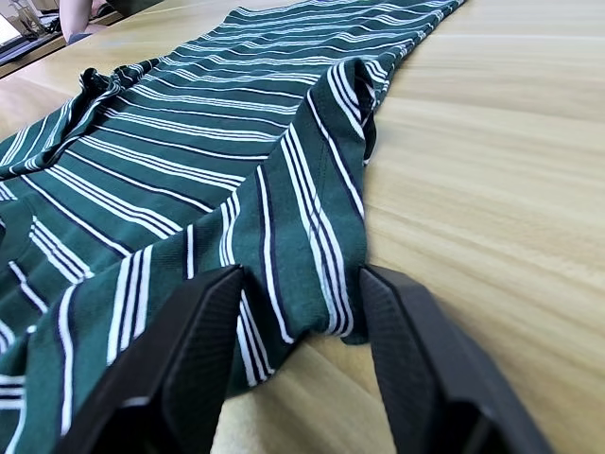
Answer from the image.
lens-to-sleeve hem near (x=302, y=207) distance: 12 cm
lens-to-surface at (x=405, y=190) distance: 13 cm
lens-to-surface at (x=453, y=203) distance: 12 cm
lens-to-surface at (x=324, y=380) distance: 9 cm
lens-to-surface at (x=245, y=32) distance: 34 cm
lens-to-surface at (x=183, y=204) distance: 16 cm
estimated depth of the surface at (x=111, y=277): 12 cm
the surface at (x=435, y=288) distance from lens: 10 cm
